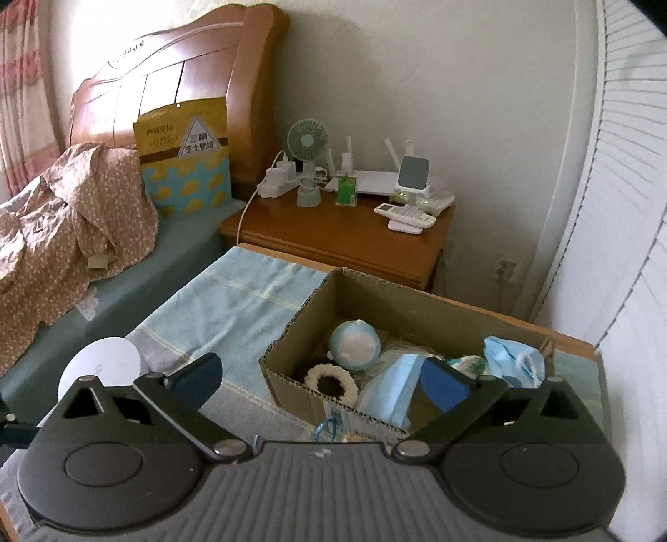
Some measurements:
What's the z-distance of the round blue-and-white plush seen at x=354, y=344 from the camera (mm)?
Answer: 261 mm.
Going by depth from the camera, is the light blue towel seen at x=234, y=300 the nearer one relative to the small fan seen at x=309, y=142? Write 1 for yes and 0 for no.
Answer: 1
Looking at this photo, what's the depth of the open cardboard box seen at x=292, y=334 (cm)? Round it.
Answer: 26 cm.
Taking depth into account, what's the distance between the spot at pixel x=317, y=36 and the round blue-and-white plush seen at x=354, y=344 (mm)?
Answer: 864 mm.
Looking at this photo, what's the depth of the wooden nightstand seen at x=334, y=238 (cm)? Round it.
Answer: 62 cm.
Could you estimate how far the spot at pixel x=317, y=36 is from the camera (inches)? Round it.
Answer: 26 in.
